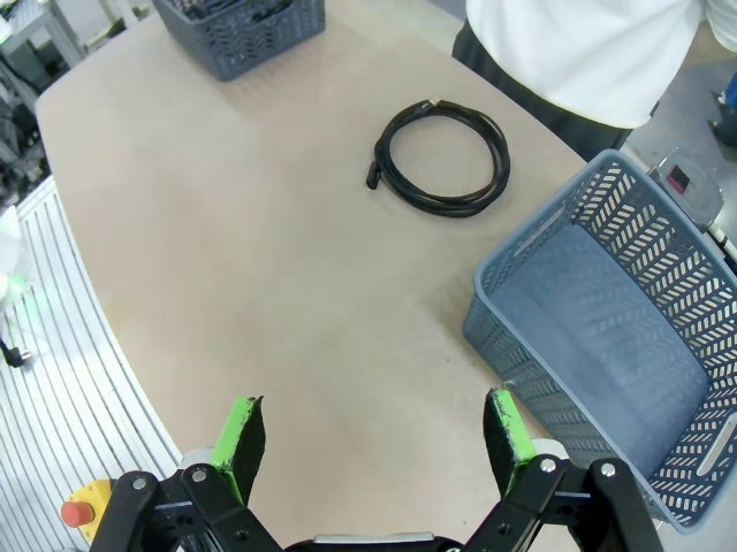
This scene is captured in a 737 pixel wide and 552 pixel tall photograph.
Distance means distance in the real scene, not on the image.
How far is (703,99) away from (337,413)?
2.671m

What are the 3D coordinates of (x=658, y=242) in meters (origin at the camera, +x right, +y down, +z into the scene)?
(0.300, -0.044, 0.358)

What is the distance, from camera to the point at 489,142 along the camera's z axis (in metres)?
0.490

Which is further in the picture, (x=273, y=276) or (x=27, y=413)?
(x=27, y=413)

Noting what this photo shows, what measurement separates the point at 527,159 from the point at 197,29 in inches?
18.42

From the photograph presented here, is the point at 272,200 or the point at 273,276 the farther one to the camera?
the point at 272,200

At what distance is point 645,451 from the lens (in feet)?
1.165

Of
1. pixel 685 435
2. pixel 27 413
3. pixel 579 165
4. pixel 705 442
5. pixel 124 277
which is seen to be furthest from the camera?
pixel 27 413

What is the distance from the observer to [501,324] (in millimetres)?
296

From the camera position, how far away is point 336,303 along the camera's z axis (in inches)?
16.95

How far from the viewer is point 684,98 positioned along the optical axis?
5.537 ft

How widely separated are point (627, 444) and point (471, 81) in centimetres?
51.5

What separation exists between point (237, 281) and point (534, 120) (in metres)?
0.441

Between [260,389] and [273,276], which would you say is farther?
[273,276]

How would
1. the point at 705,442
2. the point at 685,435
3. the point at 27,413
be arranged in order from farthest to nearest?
the point at 27,413, the point at 685,435, the point at 705,442

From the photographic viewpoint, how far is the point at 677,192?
101.0cm

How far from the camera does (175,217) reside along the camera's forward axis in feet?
1.561

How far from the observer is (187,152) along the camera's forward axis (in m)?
0.512

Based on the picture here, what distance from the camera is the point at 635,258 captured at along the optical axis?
1.313 feet

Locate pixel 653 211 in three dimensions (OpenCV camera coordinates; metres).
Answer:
(0.282, -0.073, 0.341)

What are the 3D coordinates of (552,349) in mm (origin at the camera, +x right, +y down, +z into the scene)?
(191, 67, 402)

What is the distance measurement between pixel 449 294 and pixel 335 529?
26.4 centimetres

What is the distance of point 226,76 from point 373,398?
0.500m
